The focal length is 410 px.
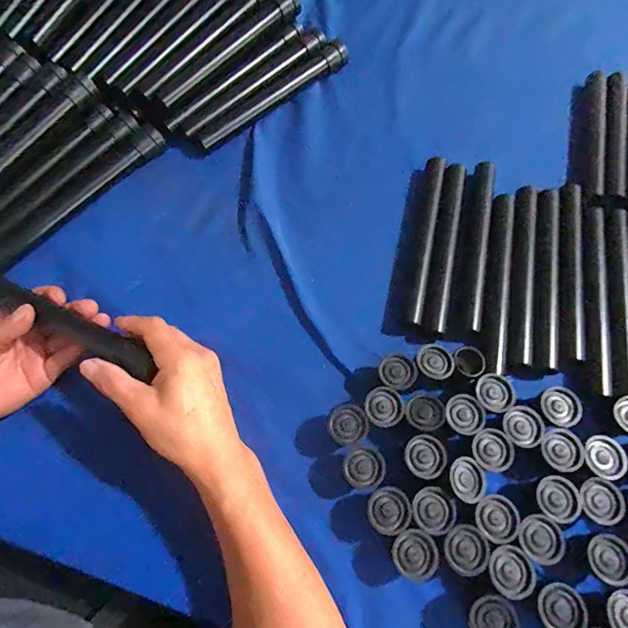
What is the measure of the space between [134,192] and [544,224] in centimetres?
46.6

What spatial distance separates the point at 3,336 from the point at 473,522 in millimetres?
412

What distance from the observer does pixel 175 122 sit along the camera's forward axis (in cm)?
49.9

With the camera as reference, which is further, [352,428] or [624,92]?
[624,92]

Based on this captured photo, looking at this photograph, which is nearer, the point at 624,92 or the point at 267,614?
the point at 267,614

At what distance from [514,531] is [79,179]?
0.562 m

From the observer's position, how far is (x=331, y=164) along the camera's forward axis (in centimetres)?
52.6

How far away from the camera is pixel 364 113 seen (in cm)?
54.7

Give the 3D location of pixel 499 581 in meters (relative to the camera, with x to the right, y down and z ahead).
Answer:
(0.143, 0.206, 0.313)

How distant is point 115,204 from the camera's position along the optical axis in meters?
0.466

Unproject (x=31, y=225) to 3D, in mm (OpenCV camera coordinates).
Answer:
(-309, -97, 444)

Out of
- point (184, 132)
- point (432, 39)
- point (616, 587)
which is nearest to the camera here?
point (616, 587)

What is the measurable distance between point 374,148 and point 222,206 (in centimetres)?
21.9

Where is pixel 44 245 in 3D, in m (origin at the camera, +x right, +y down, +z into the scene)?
(-0.293, -0.075, 0.442)

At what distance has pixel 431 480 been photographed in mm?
340

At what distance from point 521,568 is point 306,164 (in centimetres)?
47.3

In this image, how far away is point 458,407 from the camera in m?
0.366

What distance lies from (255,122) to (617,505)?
0.552 m

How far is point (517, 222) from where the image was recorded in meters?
0.453

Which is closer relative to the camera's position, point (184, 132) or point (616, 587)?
point (616, 587)

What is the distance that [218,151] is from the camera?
0.502m

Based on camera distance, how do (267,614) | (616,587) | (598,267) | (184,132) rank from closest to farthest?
1. (267,614)
2. (616,587)
3. (598,267)
4. (184,132)

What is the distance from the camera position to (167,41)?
1.707 feet
